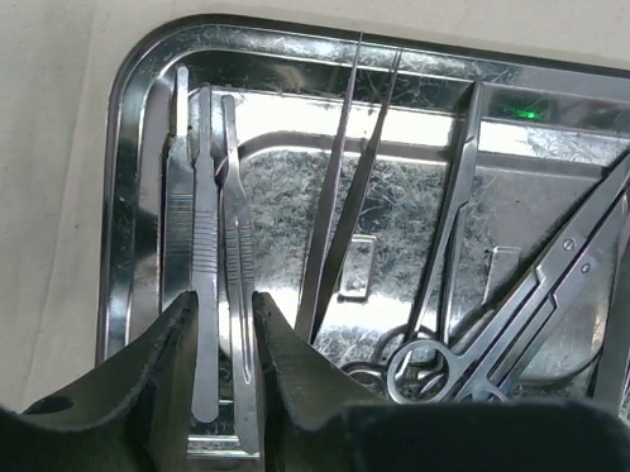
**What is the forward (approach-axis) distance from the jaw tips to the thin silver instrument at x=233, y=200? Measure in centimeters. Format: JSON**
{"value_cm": 4.0}

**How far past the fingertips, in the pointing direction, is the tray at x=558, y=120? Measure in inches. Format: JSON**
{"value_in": 2.6}

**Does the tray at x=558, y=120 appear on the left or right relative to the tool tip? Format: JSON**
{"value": "right"}

